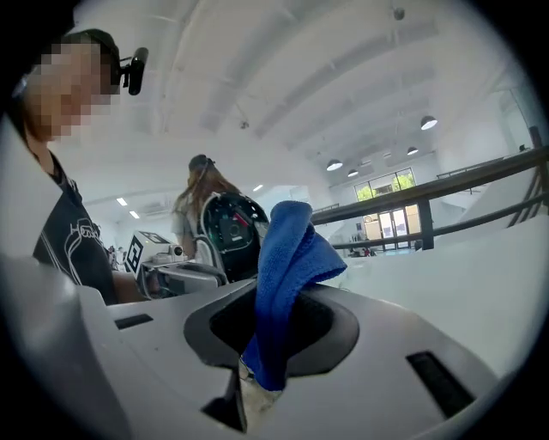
how far away is the point at (333, 135) from the camera in this shot
a) 3.60 m
b) 10.33 m
c) 6.10 m
d) 2.13 m
a) 3.60 m
So how far away from us is the point at (307, 106) in this picture?
a) 5.35 m
b) 2.60 m
b) 2.60 m
Which is closer to the camera if you compare the point at (171, 142) and the point at (220, 167)?
a) the point at (171, 142)
b) the point at (220, 167)
a) the point at (171, 142)
